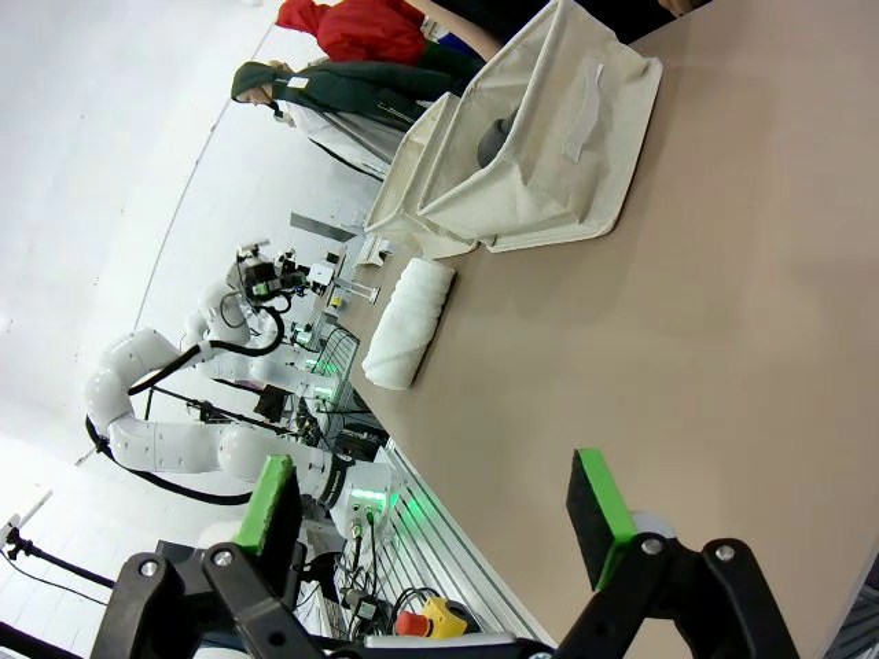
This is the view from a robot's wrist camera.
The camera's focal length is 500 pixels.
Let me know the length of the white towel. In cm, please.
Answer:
21.0 centimetres.
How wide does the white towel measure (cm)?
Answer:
8.5 centimetres.
